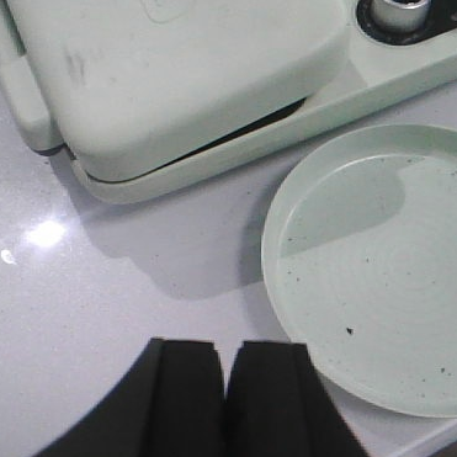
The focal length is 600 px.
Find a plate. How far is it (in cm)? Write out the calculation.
Location: (423, 262)
Edge pixels: (423, 126), (423, 415)
Span in the image = 415 − 126 = 289 px
Physical span ≈ 18.1 cm
Distance = focal length × physical span ÷ span in the image = 600 × 18.1 ÷ 289 = 37.6 cm
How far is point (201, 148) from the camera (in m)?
0.34
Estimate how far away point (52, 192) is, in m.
0.40
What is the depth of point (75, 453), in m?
0.08
